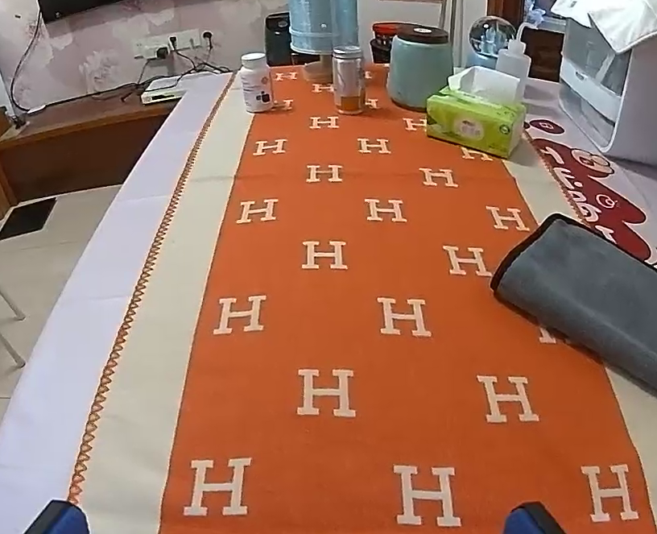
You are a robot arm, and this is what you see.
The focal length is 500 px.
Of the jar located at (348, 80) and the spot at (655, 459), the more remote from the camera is the jar located at (348, 80).
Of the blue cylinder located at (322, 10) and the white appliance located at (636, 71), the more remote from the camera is the blue cylinder.
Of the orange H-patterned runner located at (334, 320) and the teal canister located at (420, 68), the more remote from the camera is the teal canister.
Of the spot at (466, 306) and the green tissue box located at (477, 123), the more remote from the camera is the green tissue box located at (477, 123).
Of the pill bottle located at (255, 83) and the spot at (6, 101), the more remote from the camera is the spot at (6, 101).
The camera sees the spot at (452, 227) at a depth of 55.4 centimetres.
